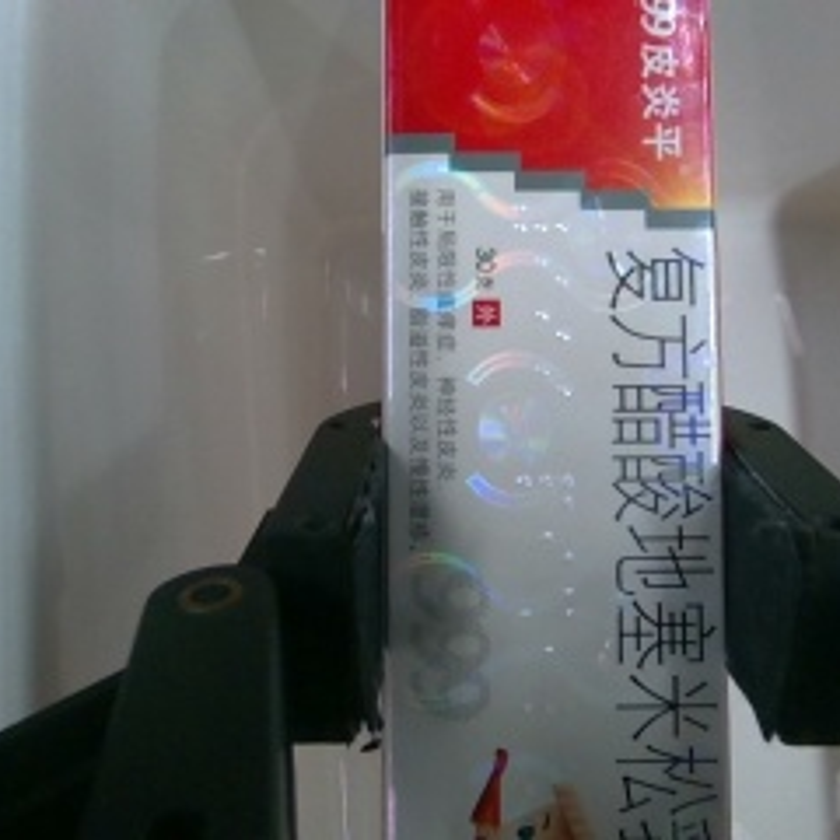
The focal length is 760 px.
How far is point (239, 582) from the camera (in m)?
0.070
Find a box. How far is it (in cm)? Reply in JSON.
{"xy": [554, 551], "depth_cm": 8.2}
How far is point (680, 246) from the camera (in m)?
0.081
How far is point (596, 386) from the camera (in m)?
0.082
